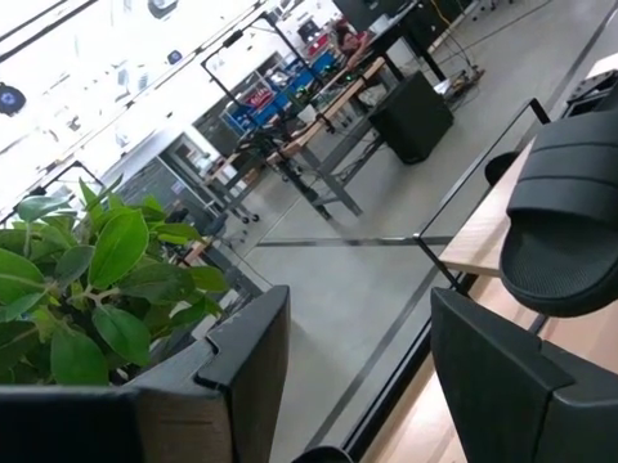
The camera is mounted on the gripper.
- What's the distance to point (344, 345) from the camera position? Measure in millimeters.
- 2418 millimeters.
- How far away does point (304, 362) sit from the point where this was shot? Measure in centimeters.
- 260 centimeters.
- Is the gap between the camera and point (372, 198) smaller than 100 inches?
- No.
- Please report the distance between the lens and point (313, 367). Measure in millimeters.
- 2474 millimeters.
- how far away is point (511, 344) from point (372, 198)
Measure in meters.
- 3.98 meters.
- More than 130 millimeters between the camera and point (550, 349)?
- No.
